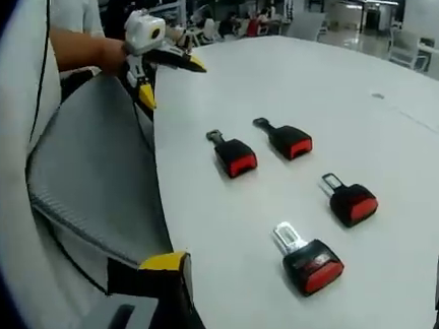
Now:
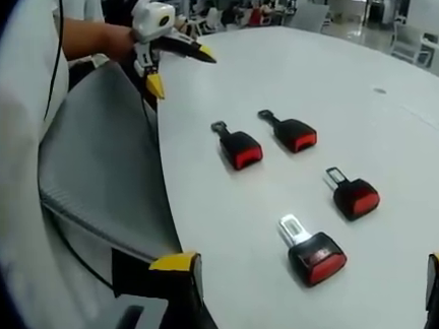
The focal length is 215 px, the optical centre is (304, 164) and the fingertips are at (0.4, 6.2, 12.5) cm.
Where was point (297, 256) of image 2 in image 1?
[292, 265]
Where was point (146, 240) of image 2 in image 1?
[141, 247]
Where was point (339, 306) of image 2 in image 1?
[338, 314]
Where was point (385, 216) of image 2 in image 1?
[384, 221]
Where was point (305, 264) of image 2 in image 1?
[301, 272]
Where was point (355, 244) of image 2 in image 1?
[352, 251]
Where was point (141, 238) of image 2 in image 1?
[136, 245]
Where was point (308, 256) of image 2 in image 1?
[304, 264]
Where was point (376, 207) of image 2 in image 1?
[374, 212]
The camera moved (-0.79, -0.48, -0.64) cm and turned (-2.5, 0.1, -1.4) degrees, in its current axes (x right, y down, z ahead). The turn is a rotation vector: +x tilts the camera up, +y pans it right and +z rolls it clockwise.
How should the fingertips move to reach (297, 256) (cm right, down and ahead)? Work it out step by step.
In image 1: (292, 265)
Lens distortion: small
Corrected for the turn = (292, 265) rotated by (2.5, -0.1, 1.4) degrees = (290, 253)
Parallax in x = 290 - 297 = -7 px, too small to triangulate
Depth by eye ≈ 21.1 cm
Right of the camera ≈ -0.8 cm
Down from the camera ≈ 9.7 cm
From the fingertips = (right, down, depth) - fingertips = (-0.8, 9.7, 21.1) - (0.4, 6.2, 12.5) = (-1.2, 3.5, 8.6) cm
Between the fingers? no
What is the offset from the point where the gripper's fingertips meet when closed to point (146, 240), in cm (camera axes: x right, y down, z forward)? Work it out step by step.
In image 1: (141, 247)
Lens distortion: too large to triangulate
Depth by eye ≈ 19.9 cm
Right of the camera ≈ -19.4 cm
Down from the camera ≈ 9.3 cm
From the fingertips = (right, down, depth) - fingertips = (-19.4, 9.3, 19.9) - (0.4, 6.2, 12.5) = (-19.8, 3.1, 7.4) cm
Between the fingers? no
